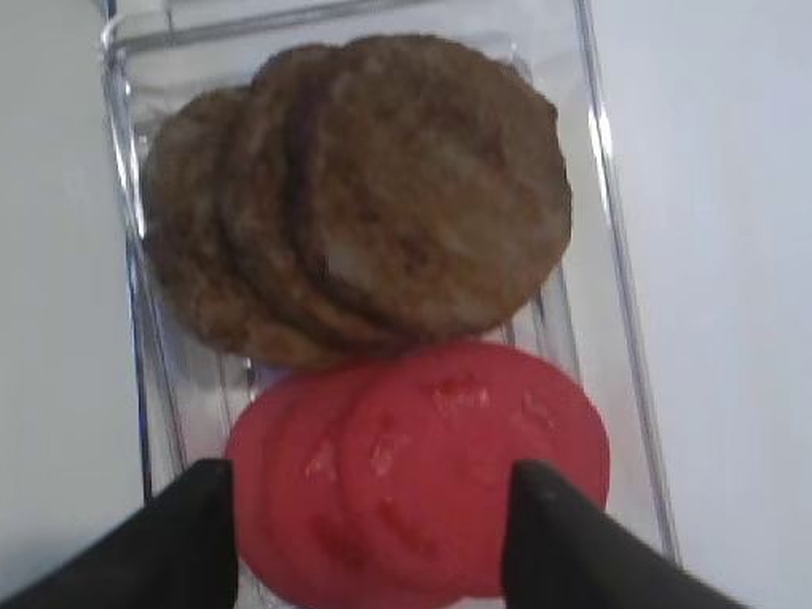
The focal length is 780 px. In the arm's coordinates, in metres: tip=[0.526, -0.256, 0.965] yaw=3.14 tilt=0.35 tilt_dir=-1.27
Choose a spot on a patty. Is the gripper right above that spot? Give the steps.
Patty: pixel (429, 216)
Spot straight below the gripper: (408, 423)
Gap right in the image ≈ 0.007 m
Gap up in the image ≈ 0.061 m
Image right, in the arm's axes = (cos(yaw), sin(yaw)) = (cos(3.14), sin(3.14)) = (-1.000, 0.002)
Image up, in the arm's axes = (-sin(yaw), cos(yaw)) = (-0.002, -1.000)
Move = gap right * image right + gap up * image up = 0.007 * (-1.000, 0.002) + 0.061 * (-0.002, -1.000) = (-0.007, -0.061) m
Goal = tip + move = (0.526, -0.256) + (-0.007, -0.061) = (0.519, -0.317) m
Distance to move = sqrt((-0.007)^2 + (-0.061)^2) = 0.061 m
Lined up (within 0.02 m)? 0.061 >= 0.02, so no
